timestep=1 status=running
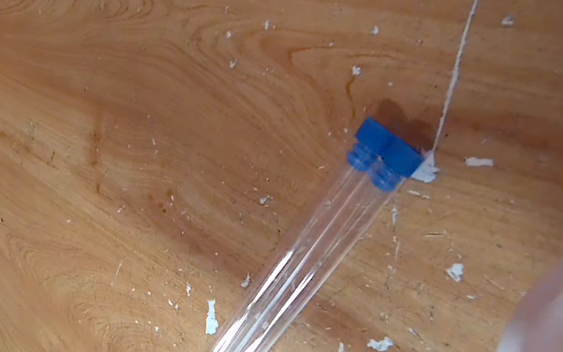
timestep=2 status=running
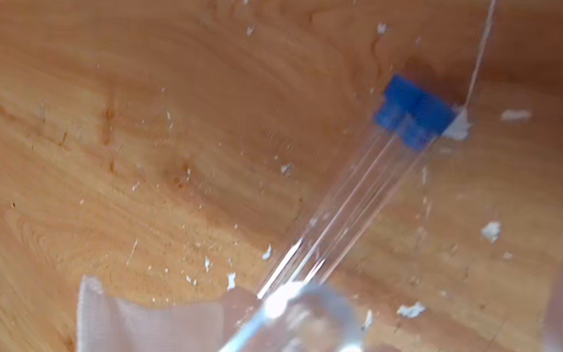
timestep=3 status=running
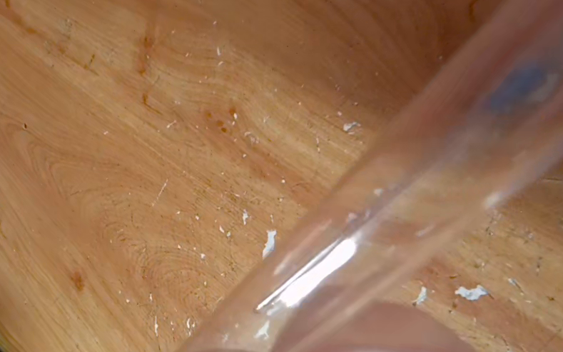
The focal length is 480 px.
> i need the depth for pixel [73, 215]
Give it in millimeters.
364
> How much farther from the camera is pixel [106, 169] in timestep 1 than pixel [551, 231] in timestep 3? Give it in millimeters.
142
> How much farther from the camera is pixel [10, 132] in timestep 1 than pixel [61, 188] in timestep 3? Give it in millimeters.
63
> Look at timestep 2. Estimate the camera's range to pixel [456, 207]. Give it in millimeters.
219
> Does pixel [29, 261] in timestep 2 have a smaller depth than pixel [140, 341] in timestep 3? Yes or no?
no
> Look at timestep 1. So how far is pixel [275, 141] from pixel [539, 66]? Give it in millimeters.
120
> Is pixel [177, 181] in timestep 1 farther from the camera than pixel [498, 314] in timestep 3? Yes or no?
yes
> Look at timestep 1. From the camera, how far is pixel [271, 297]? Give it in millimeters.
259
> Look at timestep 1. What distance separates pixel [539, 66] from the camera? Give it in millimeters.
214
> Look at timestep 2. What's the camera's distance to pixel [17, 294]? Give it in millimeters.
412
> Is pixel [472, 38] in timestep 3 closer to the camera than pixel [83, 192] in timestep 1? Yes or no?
yes
